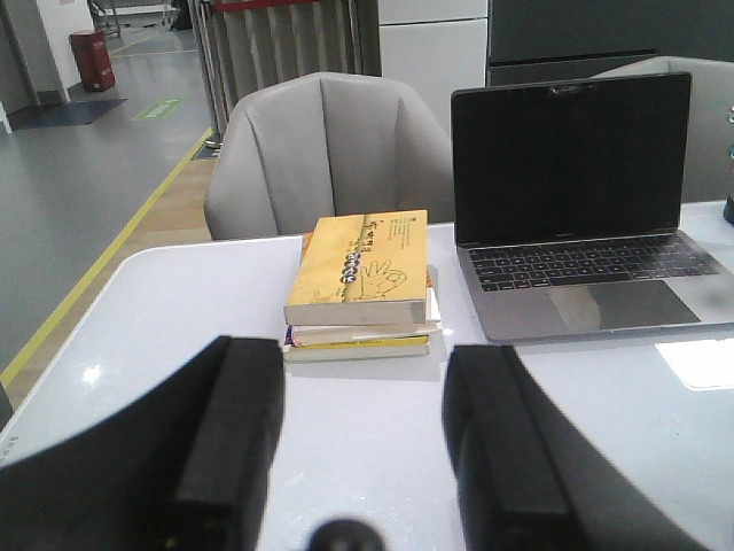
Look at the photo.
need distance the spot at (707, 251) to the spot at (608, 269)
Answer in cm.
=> Approx. 14.7 centimetres.
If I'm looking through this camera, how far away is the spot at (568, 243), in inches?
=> Approx. 29.5 inches.
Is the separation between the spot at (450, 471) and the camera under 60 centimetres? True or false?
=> True.
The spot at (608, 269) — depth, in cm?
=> Approx. 68.7 centimetres.
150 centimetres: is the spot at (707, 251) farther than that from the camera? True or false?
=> False.
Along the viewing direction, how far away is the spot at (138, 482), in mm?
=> Approx. 68 millimetres.
